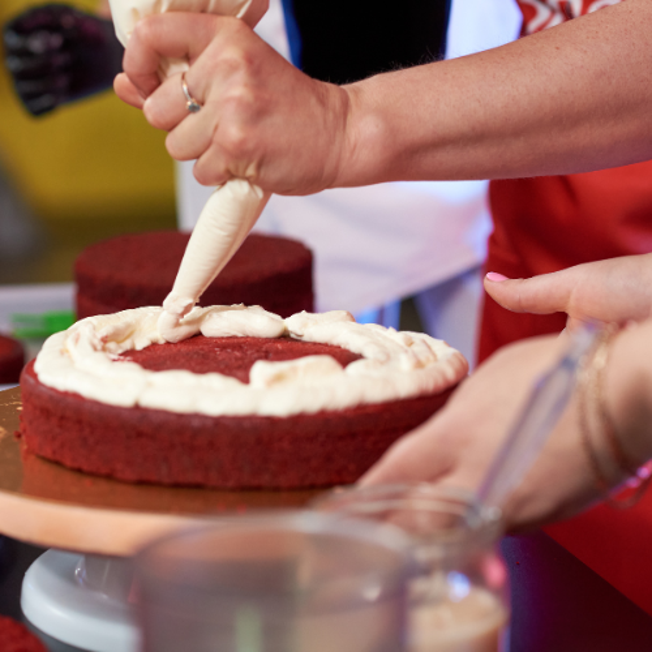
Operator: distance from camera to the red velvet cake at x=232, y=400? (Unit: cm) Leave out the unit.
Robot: 59.1
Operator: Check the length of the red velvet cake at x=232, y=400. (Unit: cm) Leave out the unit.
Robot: 19.6
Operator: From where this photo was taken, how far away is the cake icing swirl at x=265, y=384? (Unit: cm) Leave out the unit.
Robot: 59.9
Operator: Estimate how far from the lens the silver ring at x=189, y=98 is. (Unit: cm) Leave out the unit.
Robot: 67.6
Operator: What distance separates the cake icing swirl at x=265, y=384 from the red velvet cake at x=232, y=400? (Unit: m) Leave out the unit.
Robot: 0.018
